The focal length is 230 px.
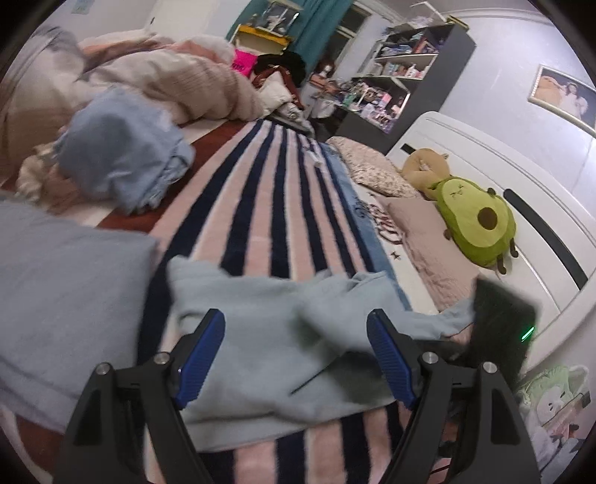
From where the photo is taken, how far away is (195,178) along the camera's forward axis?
398 millimetres

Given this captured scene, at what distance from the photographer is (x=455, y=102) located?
3.448ft

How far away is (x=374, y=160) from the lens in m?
1.154

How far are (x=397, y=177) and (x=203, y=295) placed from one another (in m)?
1.027

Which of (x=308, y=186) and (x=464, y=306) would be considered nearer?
(x=464, y=306)

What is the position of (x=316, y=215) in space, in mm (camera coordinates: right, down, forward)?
(47, -80, 516)

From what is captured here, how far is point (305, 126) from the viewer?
1.798 meters

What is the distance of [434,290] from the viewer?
47.5cm

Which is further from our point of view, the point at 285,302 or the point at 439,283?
the point at 439,283

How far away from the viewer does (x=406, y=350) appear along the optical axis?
0.078 m

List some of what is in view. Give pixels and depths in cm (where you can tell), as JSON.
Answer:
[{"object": "striped blanket", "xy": [260, 209], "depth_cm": 42.5}, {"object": "white headboard", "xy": [521, 179]}, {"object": "pink duvet", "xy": [178, 82], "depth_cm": 42.9}, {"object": "avocado plush", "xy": [476, 223], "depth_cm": 59.4}, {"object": "pink pillow", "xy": [428, 238], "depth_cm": 59.8}, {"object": "folded grey-blue garment", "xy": [123, 168], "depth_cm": 23.0}]

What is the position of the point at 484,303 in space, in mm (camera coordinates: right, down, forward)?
(200, 56, 177)

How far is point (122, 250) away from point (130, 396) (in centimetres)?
18.2

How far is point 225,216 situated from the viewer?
1.169 feet

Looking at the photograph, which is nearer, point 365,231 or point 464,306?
point 464,306

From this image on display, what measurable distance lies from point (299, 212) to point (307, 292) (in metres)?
0.264

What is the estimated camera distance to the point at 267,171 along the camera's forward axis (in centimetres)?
58.4

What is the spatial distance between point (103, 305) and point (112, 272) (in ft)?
0.126
